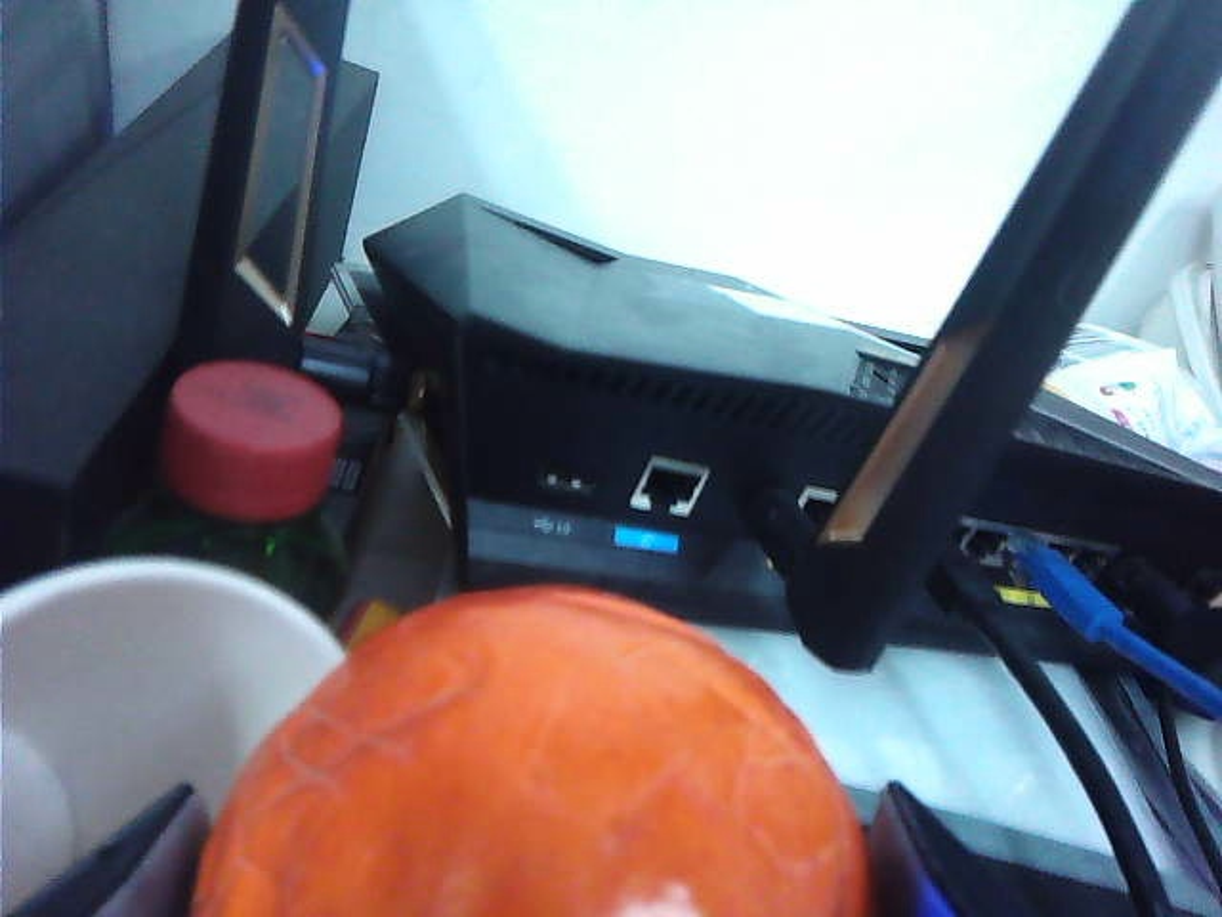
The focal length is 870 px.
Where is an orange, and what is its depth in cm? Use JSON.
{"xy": [535, 765], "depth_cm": 7.7}
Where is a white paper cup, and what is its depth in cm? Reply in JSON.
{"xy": [115, 671], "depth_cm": 12.2}
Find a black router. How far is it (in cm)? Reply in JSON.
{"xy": [650, 419], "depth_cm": 18.4}
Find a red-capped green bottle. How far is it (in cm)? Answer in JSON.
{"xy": [249, 449], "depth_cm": 14.6}
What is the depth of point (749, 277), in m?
0.468
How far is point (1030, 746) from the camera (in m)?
0.193
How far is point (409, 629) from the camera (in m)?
0.097
